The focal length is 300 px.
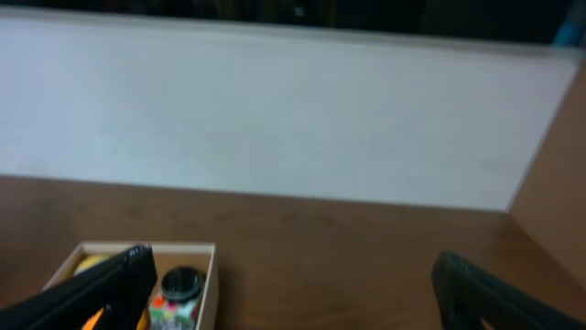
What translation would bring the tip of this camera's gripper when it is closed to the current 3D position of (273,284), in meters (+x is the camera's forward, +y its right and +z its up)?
(0.393, -0.028, -0.164)

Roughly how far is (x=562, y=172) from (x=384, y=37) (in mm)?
451

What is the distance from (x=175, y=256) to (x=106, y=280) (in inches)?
14.39

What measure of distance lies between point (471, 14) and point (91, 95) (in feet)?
2.611

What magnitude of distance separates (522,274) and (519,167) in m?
0.256

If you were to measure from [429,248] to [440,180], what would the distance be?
18.5 centimetres

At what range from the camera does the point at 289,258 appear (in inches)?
21.40

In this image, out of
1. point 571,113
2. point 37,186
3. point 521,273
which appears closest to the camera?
point 521,273

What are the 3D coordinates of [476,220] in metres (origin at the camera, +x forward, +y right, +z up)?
(0.690, 0.436, -0.132)

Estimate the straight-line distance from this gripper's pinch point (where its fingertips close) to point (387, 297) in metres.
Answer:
0.452

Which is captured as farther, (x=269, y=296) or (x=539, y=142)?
(x=539, y=142)

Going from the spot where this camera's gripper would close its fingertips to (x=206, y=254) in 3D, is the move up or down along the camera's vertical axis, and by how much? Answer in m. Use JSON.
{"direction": "down", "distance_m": 0.090}

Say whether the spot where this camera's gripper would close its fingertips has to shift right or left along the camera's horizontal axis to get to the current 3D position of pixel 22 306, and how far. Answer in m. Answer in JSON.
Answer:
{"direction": "left", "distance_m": 0.052}

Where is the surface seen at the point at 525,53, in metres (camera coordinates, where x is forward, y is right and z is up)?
(0.573, 0.457, 0.214)

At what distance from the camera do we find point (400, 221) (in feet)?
2.183

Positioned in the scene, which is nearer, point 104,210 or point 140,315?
point 140,315

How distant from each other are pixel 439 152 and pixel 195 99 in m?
0.546

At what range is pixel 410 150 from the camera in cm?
66.3

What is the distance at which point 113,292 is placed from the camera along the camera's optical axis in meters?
0.076

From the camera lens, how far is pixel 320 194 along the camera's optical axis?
72.2cm

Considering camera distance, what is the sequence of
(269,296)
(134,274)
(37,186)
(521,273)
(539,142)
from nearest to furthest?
(134,274), (269,296), (521,273), (539,142), (37,186)

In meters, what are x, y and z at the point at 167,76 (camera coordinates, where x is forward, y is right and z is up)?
(0.606, -0.252, 0.179)

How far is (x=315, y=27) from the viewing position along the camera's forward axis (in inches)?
23.42

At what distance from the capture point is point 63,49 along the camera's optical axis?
1.929ft

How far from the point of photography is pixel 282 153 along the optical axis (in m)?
0.675

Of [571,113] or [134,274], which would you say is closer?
[134,274]

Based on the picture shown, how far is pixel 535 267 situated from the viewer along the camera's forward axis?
0.561 metres
